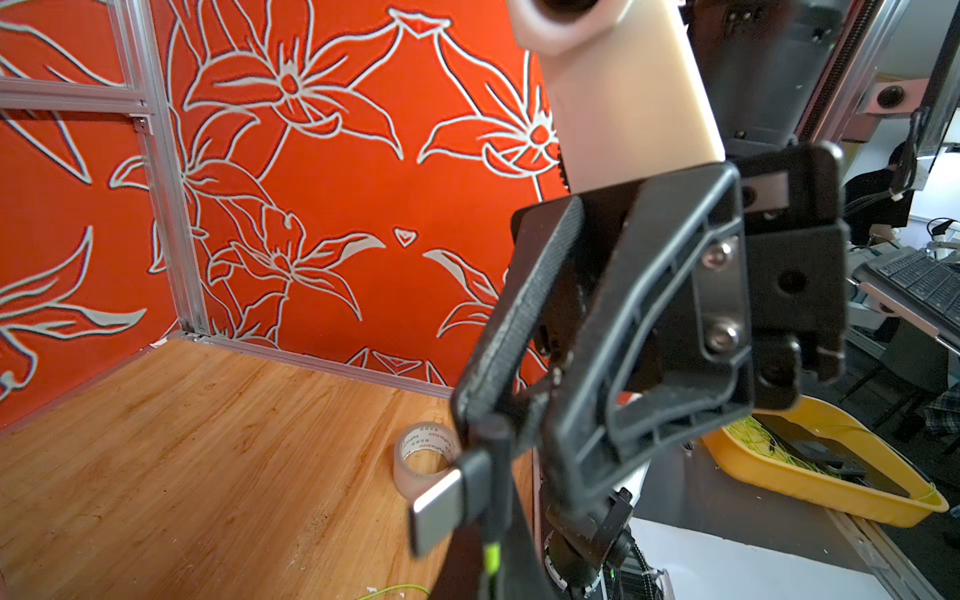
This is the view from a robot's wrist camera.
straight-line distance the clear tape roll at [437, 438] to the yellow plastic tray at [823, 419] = 82.6 cm
